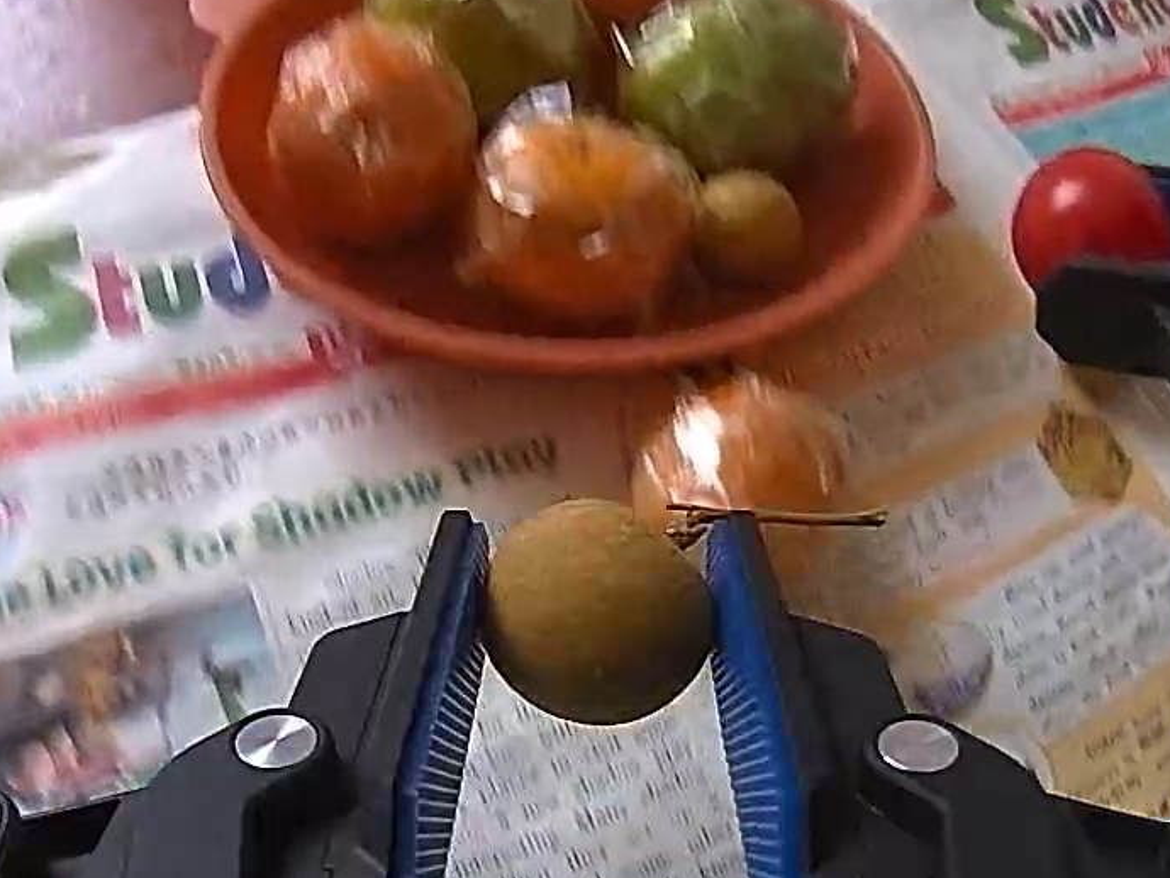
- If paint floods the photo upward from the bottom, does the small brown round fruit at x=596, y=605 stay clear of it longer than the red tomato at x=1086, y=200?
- No
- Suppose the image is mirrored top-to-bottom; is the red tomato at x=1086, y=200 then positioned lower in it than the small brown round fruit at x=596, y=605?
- Yes
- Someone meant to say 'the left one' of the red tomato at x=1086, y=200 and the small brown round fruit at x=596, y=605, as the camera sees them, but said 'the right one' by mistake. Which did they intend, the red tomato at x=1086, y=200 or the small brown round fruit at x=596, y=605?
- The small brown round fruit
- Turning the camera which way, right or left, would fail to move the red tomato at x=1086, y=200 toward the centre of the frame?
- Left
